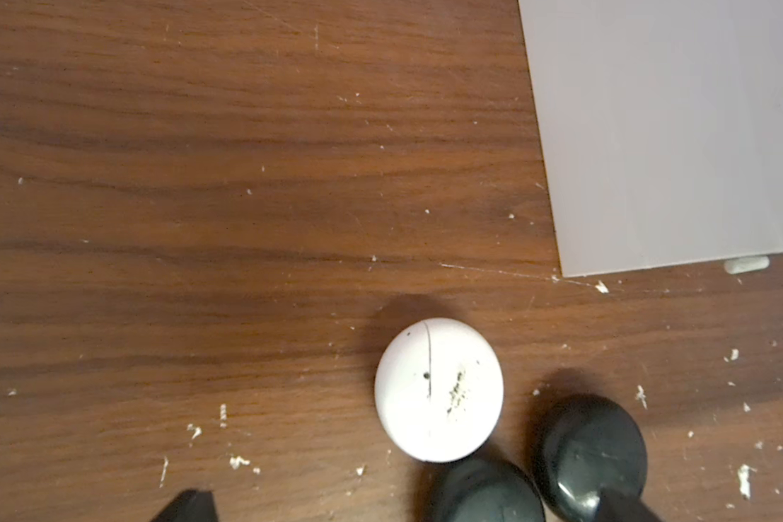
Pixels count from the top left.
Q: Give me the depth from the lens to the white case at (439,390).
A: It's roughly 0.172 meters from the lens.
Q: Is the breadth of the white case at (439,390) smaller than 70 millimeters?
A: yes
